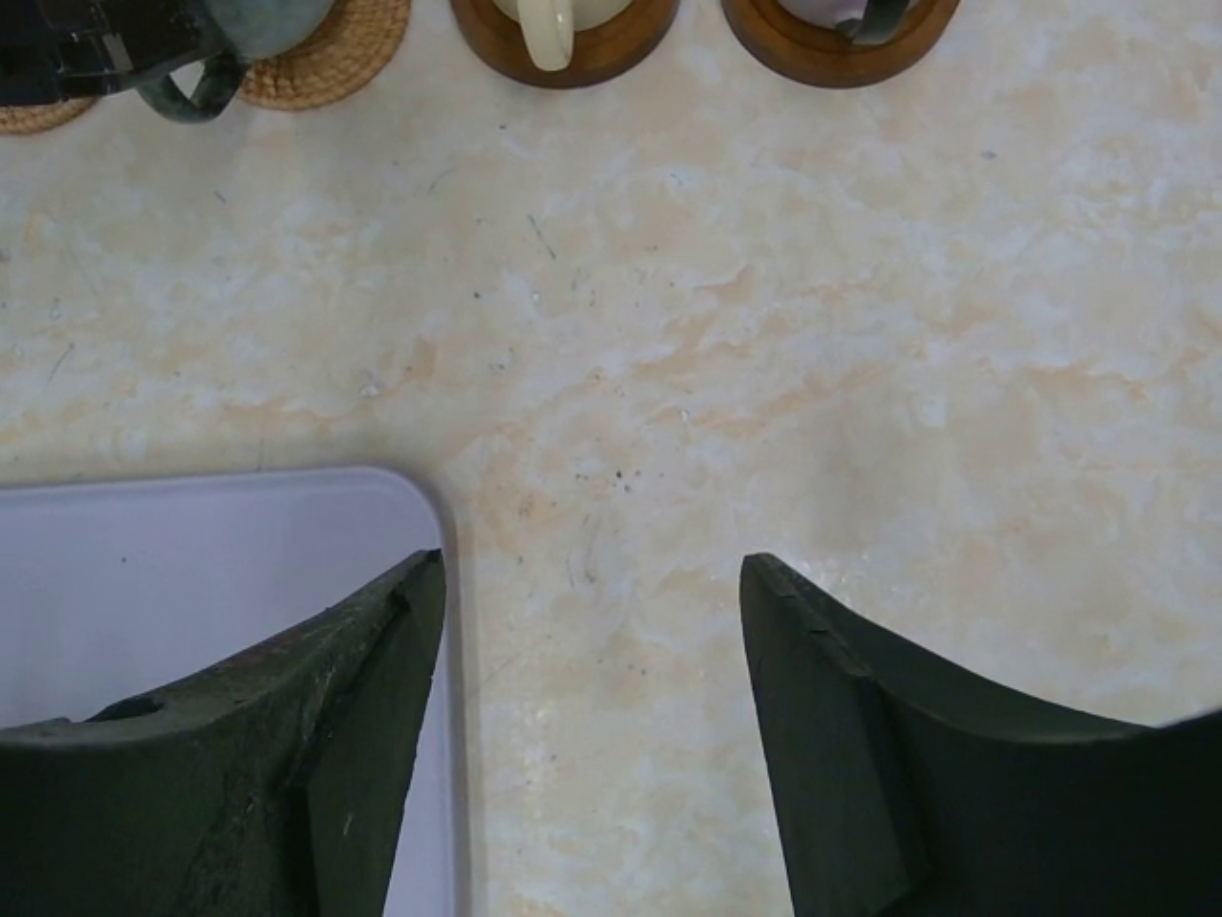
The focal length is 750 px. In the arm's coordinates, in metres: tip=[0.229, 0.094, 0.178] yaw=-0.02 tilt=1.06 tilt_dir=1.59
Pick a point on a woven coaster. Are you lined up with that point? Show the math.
Woven coaster: pixel (358, 37)
Where the gripper would land, going straight down: (625, 586)
Gap right in the picture ≈ -0.125 m
Gap up in the picture ≈ 0.252 m
Picture right, in the arm's axes = (cos(yaw), sin(yaw)) = (cos(-0.02), sin(-0.02)) = (1.000, -0.020)
Picture up, in the arm's axes = (-sin(yaw), cos(yaw)) = (0.020, 1.000)
Move = gap right × picture right + gap up × picture up = -0.125 × (1.000, -0.020) + 0.252 × (0.020, 1.000) = (-0.120, 0.255) m
Goal = tip + move = (0.229, 0.094) + (-0.120, 0.255) = (0.109, 0.349) m
Distance to move = √((-0.120)² + 0.255²) = 0.282 m
Lined up (within 0.02 m)? 0.282 ≥ 0.02, so no
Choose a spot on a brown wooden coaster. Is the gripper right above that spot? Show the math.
Brown wooden coaster: pixel (804, 52)
Where the gripper would land, going straight down: (625, 586)
Gap right in the picture ≈ 0.080 m
Gap up in the picture ≈ 0.234 m
Picture right, in the arm's axes = (cos(yaw), sin(yaw)) = (cos(-0.02), sin(-0.02)) = (1.000, -0.020)
Picture up, in the arm's axes = (-sin(yaw), cos(yaw)) = (0.020, 1.000)
Move = gap right × picture right + gap up × picture up = 0.080 × (1.000, -0.020) + 0.234 × (0.020, 1.000) = (0.085, 0.232) m
Goal = tip + move = (0.229, 0.094) + (0.085, 0.232) = (0.314, 0.326) m
Distance to move = √(0.085² + 0.232²) = 0.247 m
Lined up (within 0.02 m)? 0.247 ≥ 0.02, so no
